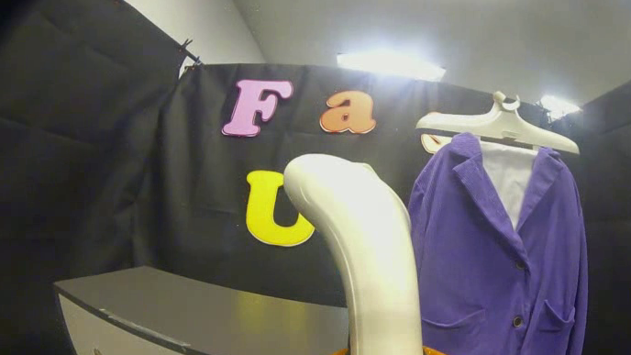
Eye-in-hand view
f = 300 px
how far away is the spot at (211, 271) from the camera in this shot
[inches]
about 40.9 inches
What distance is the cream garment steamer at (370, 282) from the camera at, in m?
about 0.120 metres
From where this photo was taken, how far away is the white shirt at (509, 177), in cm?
about 51.1 centimetres
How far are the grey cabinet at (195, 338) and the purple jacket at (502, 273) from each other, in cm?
about 52.3 centimetres
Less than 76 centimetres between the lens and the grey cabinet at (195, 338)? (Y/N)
Y
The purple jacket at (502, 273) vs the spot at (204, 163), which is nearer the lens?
the purple jacket at (502, 273)
